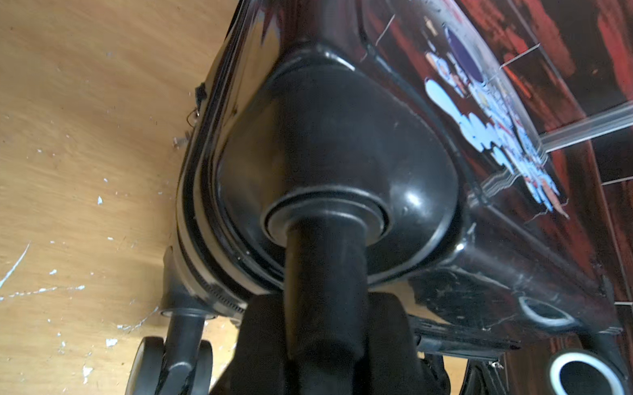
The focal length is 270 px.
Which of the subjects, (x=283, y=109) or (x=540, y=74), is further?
(x=540, y=74)

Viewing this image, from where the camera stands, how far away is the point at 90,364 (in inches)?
9.80

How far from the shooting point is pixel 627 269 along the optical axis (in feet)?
1.877

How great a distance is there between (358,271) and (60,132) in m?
0.346

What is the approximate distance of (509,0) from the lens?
16.20 inches

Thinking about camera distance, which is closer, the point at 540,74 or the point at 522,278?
the point at 522,278

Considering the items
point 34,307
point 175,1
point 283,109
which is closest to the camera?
point 283,109

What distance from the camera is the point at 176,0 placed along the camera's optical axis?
1.231 ft

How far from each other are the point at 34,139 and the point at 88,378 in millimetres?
217

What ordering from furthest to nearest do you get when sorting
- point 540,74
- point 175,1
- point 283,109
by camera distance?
point 540,74
point 175,1
point 283,109

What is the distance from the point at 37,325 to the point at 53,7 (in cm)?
30.4

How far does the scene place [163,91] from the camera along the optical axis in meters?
0.338

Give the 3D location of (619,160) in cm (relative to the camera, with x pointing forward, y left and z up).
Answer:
(60.6, -67.1, 7.7)

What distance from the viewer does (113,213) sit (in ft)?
0.922

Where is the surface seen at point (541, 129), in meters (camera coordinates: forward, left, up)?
(0.625, -0.515, 0.145)

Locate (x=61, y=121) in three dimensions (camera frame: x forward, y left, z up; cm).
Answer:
(27.1, 25.9, 7.3)

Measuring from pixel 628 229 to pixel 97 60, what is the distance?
0.972m

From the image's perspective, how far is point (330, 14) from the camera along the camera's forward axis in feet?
0.260

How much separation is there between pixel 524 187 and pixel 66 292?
37.9cm

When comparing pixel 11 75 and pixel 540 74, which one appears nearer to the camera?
pixel 11 75

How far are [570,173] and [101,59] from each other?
0.885 m

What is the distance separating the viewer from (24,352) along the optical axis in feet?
0.740

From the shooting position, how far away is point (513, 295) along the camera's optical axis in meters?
0.121
